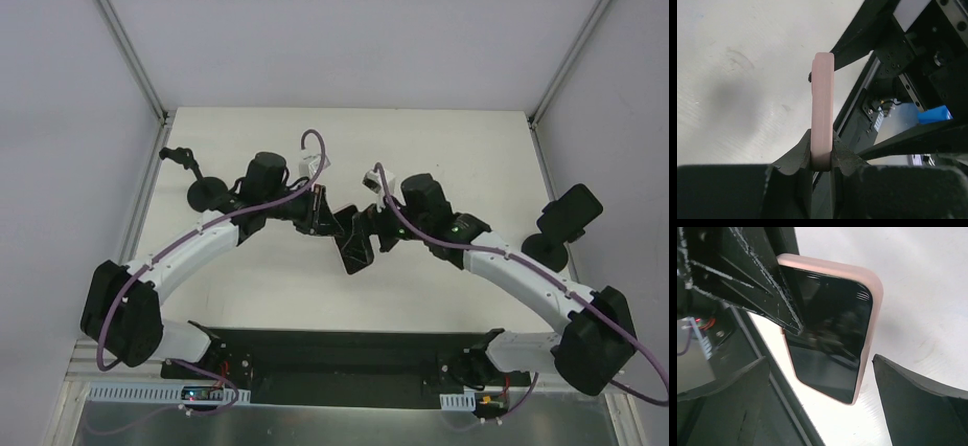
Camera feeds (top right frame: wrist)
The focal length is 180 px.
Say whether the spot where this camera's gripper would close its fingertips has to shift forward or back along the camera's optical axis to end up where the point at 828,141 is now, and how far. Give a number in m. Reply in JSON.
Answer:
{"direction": "back", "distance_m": 0.050}

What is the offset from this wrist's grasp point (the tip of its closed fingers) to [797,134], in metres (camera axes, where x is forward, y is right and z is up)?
(0.197, -0.049, -0.025)

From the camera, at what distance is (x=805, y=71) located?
1.190 feet

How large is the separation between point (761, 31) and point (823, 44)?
14.4 cm

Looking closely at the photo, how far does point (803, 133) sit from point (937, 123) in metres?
0.25

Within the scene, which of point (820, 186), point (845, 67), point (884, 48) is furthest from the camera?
point (845, 67)

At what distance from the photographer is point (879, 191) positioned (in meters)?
0.03

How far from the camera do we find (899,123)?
641 millimetres

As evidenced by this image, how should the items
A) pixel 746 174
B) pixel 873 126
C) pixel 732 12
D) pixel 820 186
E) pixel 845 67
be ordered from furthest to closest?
pixel 873 126 → pixel 845 67 → pixel 820 186 → pixel 732 12 → pixel 746 174

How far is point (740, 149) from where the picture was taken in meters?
0.27

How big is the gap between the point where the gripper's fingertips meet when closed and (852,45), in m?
0.08

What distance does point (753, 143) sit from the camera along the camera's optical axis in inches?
11.33

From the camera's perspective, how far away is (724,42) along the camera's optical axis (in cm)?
26.1

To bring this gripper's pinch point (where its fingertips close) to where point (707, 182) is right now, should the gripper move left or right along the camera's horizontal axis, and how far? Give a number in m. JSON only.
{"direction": "left", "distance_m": 0.020}

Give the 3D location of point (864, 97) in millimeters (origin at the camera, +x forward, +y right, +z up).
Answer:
(492, 114, 40)

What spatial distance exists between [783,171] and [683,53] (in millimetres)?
252

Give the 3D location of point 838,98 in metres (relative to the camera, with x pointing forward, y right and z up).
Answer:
(0.428, 0.035, 0.034)

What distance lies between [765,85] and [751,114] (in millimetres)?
55

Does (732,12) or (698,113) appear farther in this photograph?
(732,12)

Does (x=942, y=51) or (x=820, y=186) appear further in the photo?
(x=820, y=186)

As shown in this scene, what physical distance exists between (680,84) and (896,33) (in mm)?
260

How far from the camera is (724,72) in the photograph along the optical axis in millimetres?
261

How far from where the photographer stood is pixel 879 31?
0.16 m

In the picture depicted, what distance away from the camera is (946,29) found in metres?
0.13

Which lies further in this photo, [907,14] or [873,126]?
[873,126]

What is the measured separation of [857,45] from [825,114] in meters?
0.09

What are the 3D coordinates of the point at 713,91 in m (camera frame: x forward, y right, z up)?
(0.251, -0.156, 0.030)
